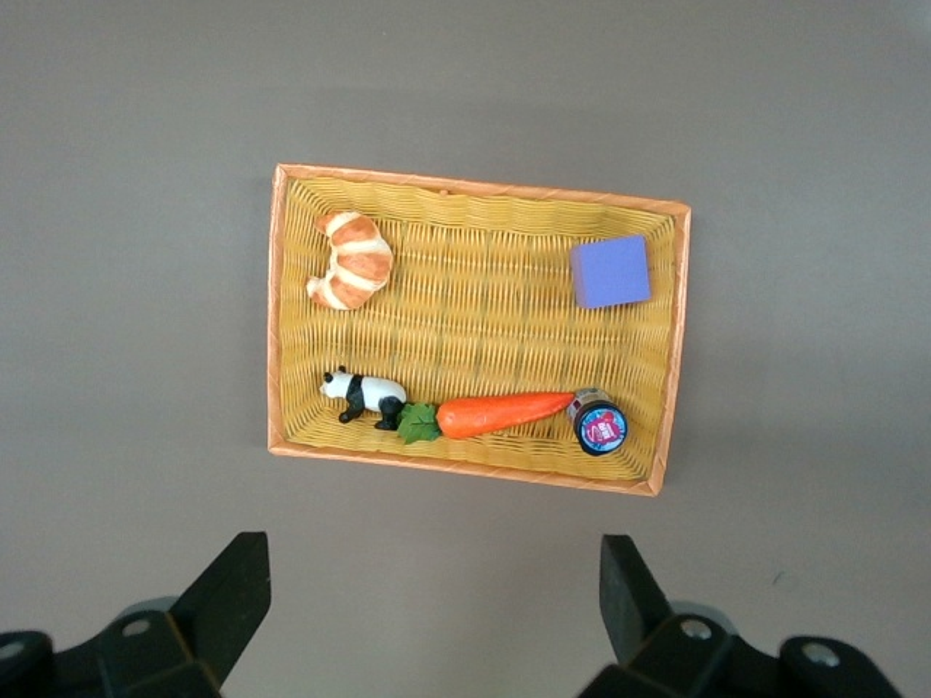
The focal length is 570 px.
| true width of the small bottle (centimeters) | 4.4 |
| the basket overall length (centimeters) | 39.9 |
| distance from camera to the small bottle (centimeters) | 51.7 |
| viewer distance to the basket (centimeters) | 60.2 |
